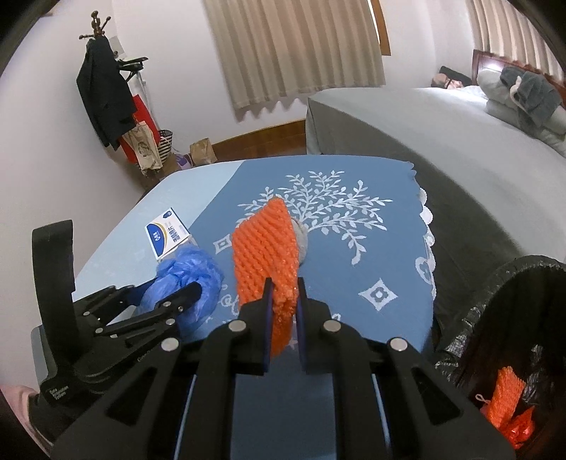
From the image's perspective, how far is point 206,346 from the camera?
0.213ft

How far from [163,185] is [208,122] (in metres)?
1.677

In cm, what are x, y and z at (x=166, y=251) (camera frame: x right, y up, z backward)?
(-14.2, -2.3, -23.2)

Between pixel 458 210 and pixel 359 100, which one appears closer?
pixel 458 210

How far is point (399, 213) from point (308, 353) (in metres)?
0.223

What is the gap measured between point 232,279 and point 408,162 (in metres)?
0.332

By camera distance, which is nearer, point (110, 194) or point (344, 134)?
point (344, 134)

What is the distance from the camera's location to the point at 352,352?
6.4 centimetres

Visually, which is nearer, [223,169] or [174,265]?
[174,265]

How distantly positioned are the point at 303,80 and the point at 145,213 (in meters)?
1.880

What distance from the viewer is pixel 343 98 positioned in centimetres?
100.7

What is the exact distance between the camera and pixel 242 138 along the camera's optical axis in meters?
1.948

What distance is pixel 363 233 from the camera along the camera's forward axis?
0.226 m

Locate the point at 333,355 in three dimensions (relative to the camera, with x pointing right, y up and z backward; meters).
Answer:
(0.017, -0.044, -0.067)

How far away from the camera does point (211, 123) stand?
1818mm

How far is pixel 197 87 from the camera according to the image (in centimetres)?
155.5

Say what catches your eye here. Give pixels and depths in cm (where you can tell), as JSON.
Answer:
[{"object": "blue plastic bag", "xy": [188, 272], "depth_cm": 19.6}, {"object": "orange foam net", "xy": [264, 255]}]

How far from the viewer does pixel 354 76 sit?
1.609m
